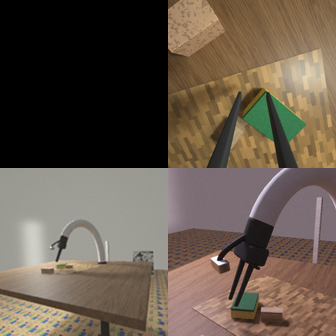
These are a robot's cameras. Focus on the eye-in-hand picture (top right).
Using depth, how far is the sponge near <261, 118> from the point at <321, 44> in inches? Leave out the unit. 7.3
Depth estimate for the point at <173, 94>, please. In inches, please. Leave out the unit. 6.3
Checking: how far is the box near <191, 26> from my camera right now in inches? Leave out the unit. 4.4
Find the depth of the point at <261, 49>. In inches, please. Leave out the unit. 6.2
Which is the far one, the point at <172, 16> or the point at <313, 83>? point at <313, 83>
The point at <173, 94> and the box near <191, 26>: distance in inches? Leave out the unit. 5.3
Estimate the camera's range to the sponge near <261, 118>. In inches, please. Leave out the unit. 5.7
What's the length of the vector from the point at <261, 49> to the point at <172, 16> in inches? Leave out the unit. 5.4
